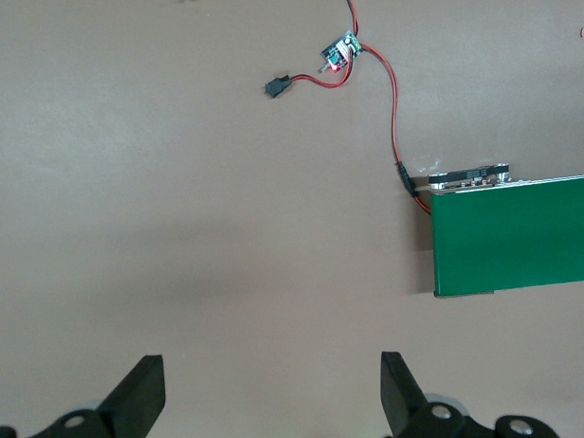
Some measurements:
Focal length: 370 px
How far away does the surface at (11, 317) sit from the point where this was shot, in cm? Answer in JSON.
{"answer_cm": 62.7}

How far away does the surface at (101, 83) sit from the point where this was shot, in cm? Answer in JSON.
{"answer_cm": 54.9}

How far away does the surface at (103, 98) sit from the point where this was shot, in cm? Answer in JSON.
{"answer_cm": 55.3}

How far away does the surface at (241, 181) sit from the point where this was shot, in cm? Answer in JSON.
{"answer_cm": 56.9}

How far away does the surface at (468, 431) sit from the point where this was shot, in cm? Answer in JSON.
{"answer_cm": 9.8}

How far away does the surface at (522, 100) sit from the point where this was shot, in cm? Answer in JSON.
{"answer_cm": 53.0}

